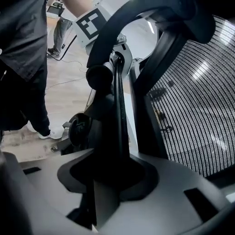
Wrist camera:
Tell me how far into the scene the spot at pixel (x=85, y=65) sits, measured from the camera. 138.9 centimeters
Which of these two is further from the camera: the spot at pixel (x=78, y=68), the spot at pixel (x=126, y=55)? the spot at pixel (x=78, y=68)
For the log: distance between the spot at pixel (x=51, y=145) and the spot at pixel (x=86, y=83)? 129.7 centimeters
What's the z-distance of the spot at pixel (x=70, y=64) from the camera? 107.2 centimeters
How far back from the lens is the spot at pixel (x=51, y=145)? 58.7 centimeters
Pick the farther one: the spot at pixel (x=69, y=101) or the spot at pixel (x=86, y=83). the spot at pixel (x=86, y=83)
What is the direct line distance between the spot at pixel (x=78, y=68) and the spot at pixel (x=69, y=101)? 93.6 centimeters
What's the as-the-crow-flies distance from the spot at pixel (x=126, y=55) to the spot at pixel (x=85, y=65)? 190.6 centimeters
